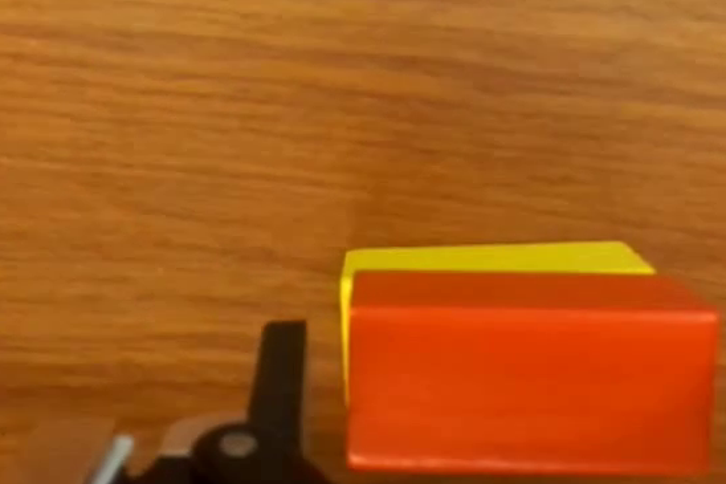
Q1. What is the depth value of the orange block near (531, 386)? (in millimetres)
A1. 146 millimetres.

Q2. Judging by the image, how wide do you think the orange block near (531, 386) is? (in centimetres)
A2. 3.3 centimetres.

